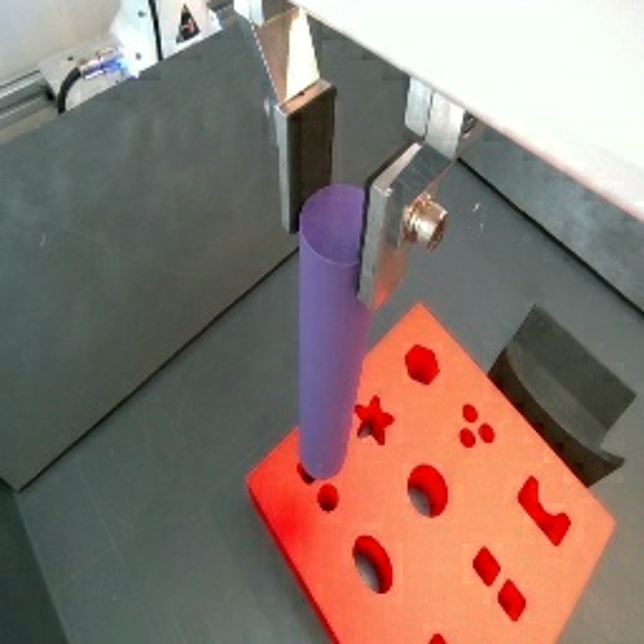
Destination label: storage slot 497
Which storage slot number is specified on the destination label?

The destination label specifies storage slot 497.

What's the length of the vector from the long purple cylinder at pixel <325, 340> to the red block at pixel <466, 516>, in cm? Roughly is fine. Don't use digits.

Twenty-three centimetres.

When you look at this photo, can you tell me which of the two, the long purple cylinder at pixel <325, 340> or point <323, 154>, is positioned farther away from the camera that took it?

The long purple cylinder at pixel <325, 340>.

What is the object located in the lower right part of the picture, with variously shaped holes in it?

A red board

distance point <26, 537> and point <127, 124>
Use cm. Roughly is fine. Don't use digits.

Thirty centimetres.

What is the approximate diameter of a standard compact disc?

A standard compact disc is approximately 12 centimetres in diameter.

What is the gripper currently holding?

A purple cylinder

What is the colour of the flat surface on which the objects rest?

Dark grey

